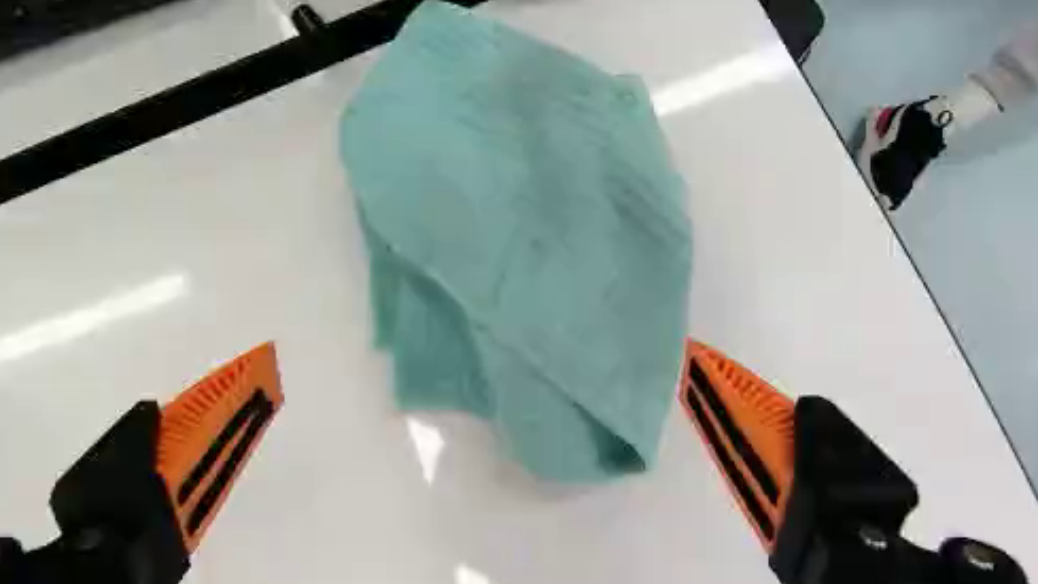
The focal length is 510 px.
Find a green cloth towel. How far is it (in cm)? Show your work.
Location: (519, 185)
Endpoints: (483, 20), (571, 481)
Span in the image = sqrt((571 - 483)^2 + (481 - 20)^2) = 469 px
Real span ≈ 25.3 cm
Distance from the camera = focal length * real span / span in the image = 510 * 25.3 / 469 = 27.5 cm
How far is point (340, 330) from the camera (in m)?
0.296
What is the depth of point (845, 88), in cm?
109.8
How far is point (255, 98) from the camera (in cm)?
32.7
